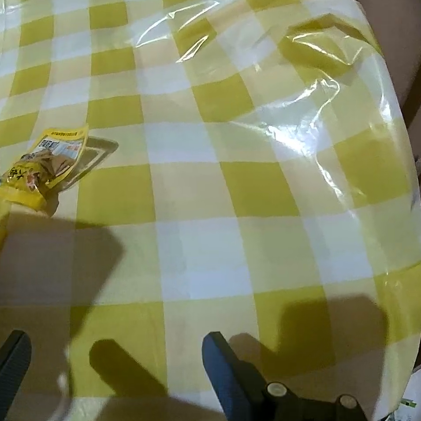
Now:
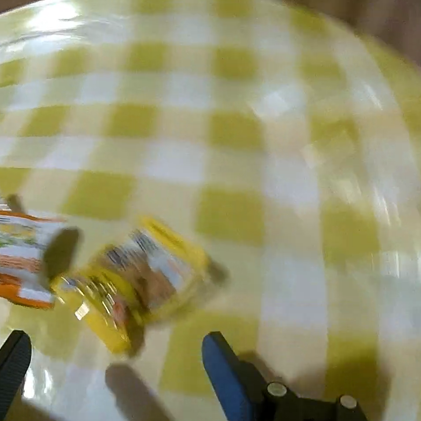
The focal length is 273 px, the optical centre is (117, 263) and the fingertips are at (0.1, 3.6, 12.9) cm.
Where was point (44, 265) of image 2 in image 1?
out of view
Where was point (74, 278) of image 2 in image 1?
[0, 178]
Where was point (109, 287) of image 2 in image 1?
[24, 170]
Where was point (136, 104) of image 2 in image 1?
[33, 66]
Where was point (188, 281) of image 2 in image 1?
[82, 151]
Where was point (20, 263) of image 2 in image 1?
out of view
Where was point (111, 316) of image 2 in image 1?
[27, 186]
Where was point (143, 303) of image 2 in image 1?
[49, 172]
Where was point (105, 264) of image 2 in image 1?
[20, 161]
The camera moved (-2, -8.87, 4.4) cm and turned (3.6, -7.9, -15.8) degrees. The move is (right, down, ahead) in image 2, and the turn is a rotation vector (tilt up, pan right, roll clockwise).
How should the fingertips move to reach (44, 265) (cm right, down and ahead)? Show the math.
Same point in image 1: out of view, so can't triangulate
Depth by eye ≈ 18.2 cm
Right of the camera = (x - centre x) × depth / focal length = (44 - 117) × 18.2 / 273 = -4.9 cm
Down from the camera = (y - centre y) × depth / focal length = (265 - 263) × 18.2 / 273 = 0.1 cm
Offset = (right, down, depth) - fingertips = (-4.9, 0.1, 18.2) - (0.1, 3.6, 12.9) = (-5.0, -3.5, 5.3) cm
Between the fingers? no
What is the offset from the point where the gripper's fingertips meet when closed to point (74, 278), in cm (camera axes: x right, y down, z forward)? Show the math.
Same point in image 1: (0, 178)
Lens distortion: too large to triangulate
Depth by eye ≈ 17.8 cm
Right of the camera = (x - centre x) × depth / focal length = (74 - 117) × 17.8 / 273 = -2.8 cm
Down from the camera = (y - centre y) × depth / focal length = (278 - 263) × 17.8 / 273 = 1.0 cm
Offset = (right, down, depth) - fingertips = (-2.8, 1.0, 17.8) - (0.1, 3.6, 12.9) = (-2.9, -2.6, 4.9) cm
Between the fingers? no
